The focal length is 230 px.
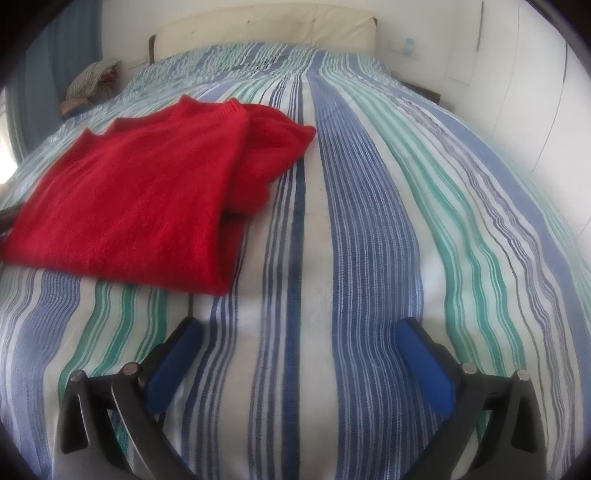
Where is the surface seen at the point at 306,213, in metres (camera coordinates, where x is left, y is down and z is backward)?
(-0.004, -0.022, -0.124)

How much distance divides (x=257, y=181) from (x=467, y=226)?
0.477 feet

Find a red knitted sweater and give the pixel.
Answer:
[147,192]

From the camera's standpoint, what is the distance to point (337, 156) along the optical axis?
0.173 metres

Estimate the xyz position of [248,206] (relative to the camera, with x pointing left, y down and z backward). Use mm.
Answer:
(28, -26, -120)

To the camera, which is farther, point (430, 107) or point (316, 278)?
point (430, 107)

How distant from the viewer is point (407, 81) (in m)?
1.063

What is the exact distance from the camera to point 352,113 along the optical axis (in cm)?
24.5

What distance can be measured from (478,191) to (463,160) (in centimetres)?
5.8

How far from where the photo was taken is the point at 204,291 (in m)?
0.096

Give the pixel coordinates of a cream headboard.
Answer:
(266, 33)

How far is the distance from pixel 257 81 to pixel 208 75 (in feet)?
2.230

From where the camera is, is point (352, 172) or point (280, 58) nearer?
point (352, 172)

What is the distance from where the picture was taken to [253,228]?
0.384 feet

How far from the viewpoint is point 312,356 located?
0.084 m

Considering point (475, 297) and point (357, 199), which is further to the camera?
point (357, 199)

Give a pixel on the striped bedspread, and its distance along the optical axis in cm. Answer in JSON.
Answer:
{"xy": [351, 229], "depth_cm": 11.8}

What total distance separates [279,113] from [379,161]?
11.2 cm

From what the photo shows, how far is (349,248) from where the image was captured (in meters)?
0.111

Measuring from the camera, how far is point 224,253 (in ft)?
0.341
